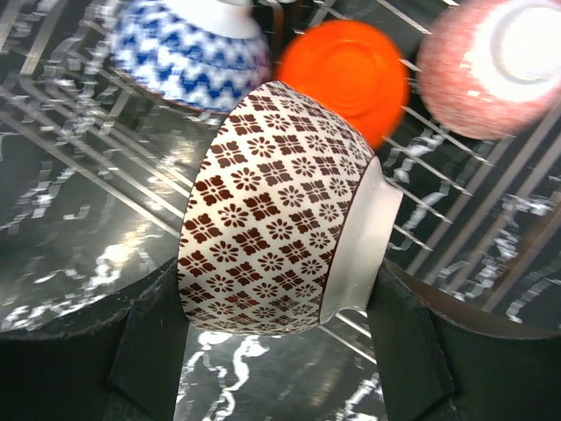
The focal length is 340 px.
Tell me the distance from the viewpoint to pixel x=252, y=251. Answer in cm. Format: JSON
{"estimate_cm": 10.8}
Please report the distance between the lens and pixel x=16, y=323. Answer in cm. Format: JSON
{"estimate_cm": 36.3}
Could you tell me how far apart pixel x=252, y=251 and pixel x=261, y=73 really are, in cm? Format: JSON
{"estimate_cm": 17.4}
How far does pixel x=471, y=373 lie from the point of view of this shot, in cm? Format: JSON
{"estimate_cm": 6.2}
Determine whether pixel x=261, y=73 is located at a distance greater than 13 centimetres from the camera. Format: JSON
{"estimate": true}
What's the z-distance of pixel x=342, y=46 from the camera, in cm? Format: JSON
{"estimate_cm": 23.5}
